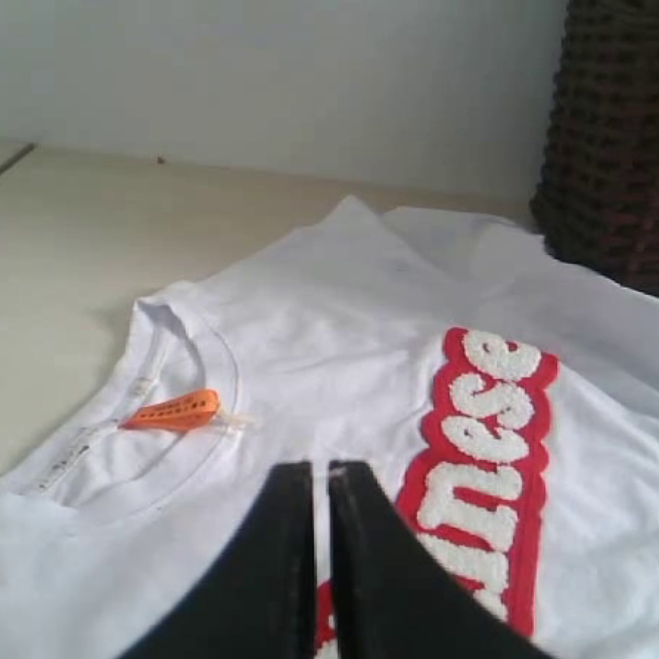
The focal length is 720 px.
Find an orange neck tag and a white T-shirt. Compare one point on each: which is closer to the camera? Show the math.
Orange neck tag: at (185, 413), depth ≈ 36.2 cm
White T-shirt: at (614, 519), depth ≈ 31.9 cm
Compare the depths: 31.9 < 36.2
Answer: white T-shirt
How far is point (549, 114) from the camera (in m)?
0.576
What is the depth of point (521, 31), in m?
0.545
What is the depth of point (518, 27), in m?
0.544
